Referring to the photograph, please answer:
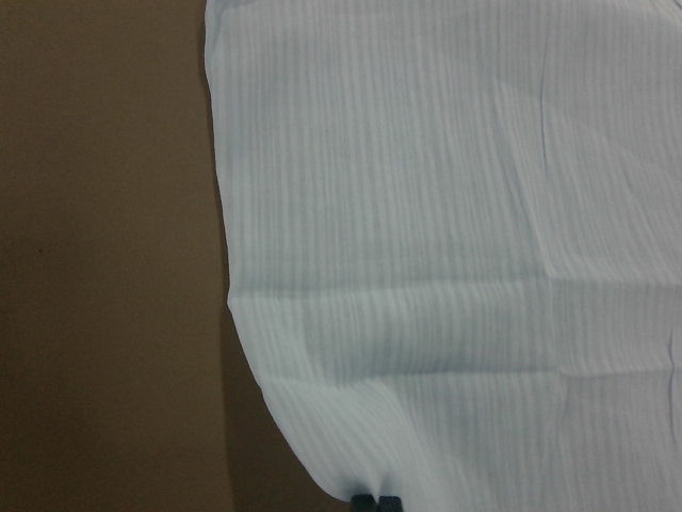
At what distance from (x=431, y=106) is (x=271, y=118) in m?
0.080

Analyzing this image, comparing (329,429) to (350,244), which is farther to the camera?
(350,244)

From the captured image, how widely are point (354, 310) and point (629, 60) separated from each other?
20.9 cm

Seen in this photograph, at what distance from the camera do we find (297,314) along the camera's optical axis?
8.33 inches

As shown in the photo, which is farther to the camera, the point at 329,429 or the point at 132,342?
the point at 132,342

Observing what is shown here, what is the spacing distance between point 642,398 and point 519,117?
0.473ft

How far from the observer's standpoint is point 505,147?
247 mm

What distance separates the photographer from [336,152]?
9.29 inches

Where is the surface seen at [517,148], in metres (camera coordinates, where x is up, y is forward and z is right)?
(0.055, 0.247, 0.088)

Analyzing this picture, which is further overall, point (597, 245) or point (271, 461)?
point (597, 245)

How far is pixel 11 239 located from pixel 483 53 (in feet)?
0.796

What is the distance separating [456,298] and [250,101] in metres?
0.134

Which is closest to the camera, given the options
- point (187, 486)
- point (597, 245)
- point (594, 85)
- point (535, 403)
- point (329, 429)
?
point (329, 429)

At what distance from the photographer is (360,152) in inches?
9.34

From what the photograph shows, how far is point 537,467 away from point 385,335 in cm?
8.3

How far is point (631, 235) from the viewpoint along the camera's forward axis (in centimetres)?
24.0

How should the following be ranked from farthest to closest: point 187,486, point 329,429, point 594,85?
point 594,85, point 187,486, point 329,429

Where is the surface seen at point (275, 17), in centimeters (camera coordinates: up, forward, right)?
(12.4, 25.4, -3.4)

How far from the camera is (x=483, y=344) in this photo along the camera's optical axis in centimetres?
21.7

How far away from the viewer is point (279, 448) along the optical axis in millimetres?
198

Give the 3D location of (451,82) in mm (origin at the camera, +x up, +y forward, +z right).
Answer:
(91, 255, 56)

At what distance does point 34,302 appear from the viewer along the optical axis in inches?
8.01

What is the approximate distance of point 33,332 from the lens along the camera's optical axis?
0.200 meters
